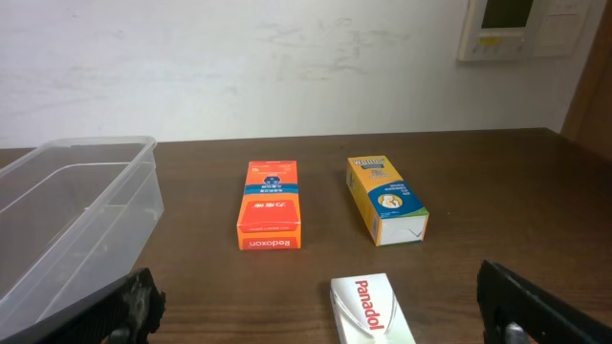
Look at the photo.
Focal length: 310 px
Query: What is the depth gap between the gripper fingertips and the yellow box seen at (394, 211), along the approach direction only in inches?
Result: 8.6
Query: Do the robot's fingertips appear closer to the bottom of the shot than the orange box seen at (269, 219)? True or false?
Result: true
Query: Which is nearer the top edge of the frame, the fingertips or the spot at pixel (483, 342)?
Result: the fingertips
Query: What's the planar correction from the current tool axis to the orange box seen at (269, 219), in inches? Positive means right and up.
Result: (-1.5, -4.5)
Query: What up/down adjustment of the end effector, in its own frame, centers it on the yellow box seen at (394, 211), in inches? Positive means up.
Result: -4.3
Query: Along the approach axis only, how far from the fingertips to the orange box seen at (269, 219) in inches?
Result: 8.3
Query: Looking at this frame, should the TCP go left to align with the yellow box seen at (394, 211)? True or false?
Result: false
